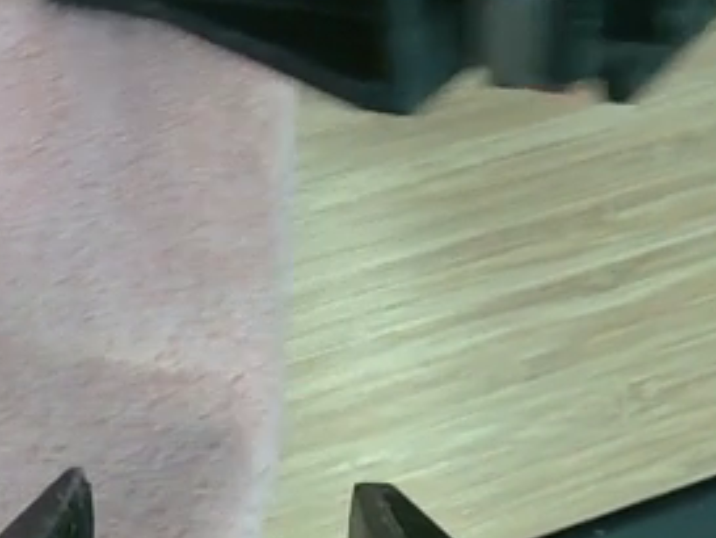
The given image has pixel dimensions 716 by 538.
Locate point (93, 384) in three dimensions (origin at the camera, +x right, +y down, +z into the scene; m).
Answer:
(-0.047, 0.020, 0.179)

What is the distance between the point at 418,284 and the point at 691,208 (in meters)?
0.076

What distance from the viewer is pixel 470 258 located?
256 mm

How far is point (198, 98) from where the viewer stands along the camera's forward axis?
17.3cm

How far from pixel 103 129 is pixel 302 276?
0.081 metres

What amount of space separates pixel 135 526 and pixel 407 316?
9.2cm

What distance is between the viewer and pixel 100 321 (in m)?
0.177

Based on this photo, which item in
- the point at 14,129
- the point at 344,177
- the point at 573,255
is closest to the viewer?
the point at 14,129

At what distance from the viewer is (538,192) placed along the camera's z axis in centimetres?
25.9

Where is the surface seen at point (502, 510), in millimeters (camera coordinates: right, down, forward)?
(38, 63, 269)

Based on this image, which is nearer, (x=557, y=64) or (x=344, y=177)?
(x=557, y=64)

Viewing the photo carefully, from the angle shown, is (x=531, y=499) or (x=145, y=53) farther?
(x=531, y=499)

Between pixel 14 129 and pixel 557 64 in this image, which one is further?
pixel 14 129

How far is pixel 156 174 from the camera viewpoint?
0.569ft

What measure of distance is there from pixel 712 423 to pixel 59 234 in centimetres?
19.3

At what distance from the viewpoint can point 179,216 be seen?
0.577 ft

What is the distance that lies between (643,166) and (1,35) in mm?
165

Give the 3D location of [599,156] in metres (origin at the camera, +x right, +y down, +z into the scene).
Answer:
(0.058, -0.027, 0.263)

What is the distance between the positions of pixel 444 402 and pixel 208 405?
0.291 feet

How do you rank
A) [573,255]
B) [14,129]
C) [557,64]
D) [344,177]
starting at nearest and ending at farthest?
[557,64]
[14,129]
[344,177]
[573,255]

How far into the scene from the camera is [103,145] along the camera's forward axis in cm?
17.0

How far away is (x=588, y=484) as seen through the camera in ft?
0.910

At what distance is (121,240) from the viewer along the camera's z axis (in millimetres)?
174
